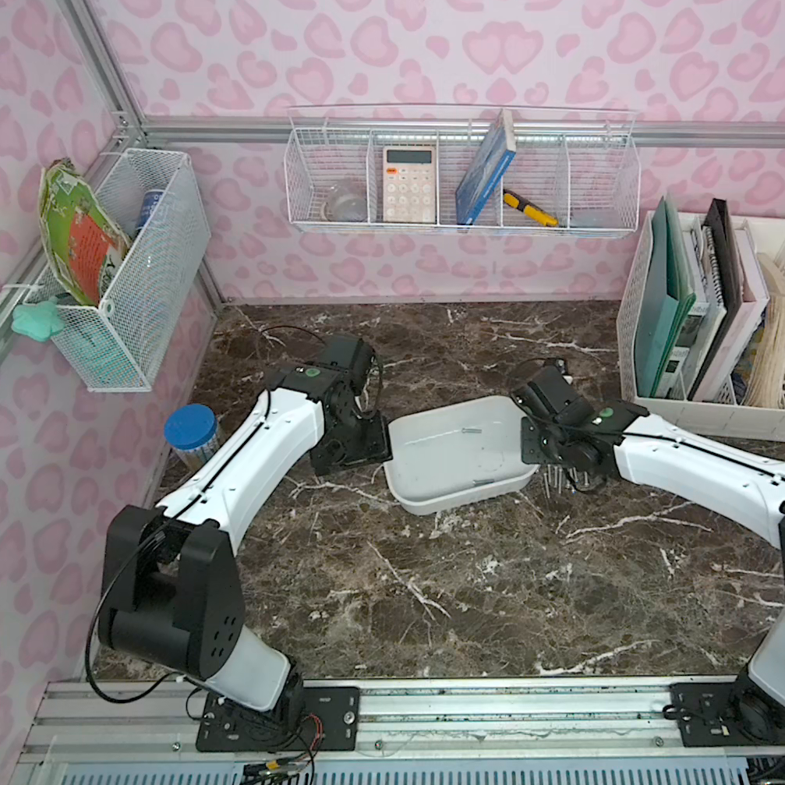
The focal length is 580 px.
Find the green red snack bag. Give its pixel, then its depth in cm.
(84, 244), 77.1 cm
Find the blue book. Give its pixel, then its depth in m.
(496, 154), 0.884 m
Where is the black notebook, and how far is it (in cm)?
(719, 244), 89.2 cm
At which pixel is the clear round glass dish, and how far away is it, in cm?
(345, 207), 95.6 cm
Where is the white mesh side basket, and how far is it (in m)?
(121, 341), 0.742 m
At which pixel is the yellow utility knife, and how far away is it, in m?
(518, 203), 0.999 m
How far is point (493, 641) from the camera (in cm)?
81.2
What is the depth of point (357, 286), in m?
1.253
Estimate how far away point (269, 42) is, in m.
0.881
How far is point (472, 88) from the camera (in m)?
0.942
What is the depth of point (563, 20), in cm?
86.2
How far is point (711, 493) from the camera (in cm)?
53.8
